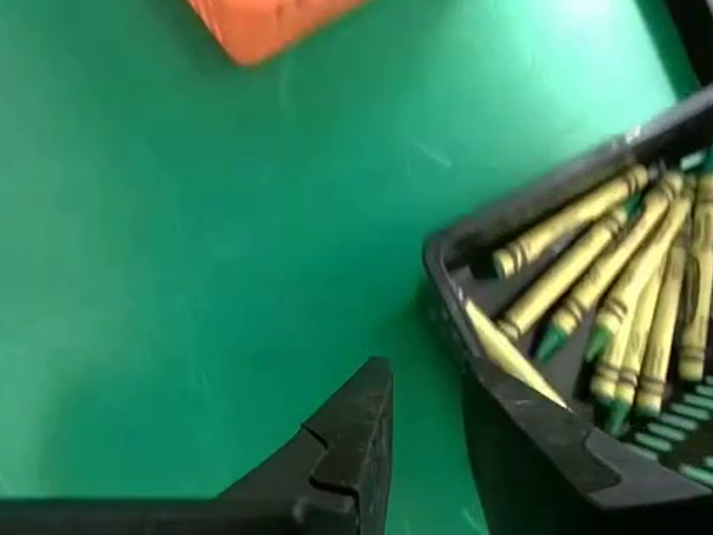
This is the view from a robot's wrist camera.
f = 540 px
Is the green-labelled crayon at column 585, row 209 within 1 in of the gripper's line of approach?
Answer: no
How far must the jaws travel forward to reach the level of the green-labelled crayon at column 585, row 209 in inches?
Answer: 3.9 in
